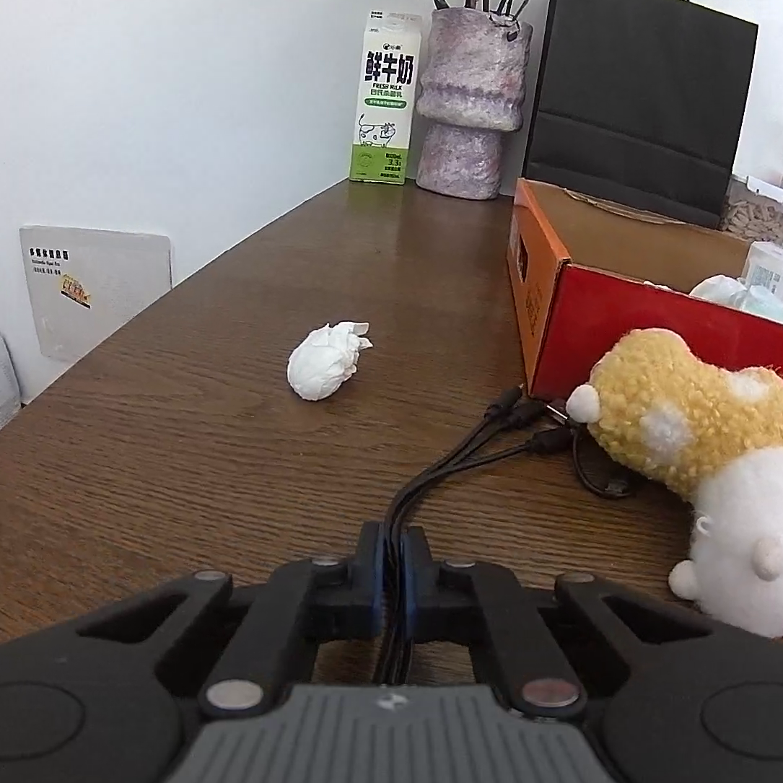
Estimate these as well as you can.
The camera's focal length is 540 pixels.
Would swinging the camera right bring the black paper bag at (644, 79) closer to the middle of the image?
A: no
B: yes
B
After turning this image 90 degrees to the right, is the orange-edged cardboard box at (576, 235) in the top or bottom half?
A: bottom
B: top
A
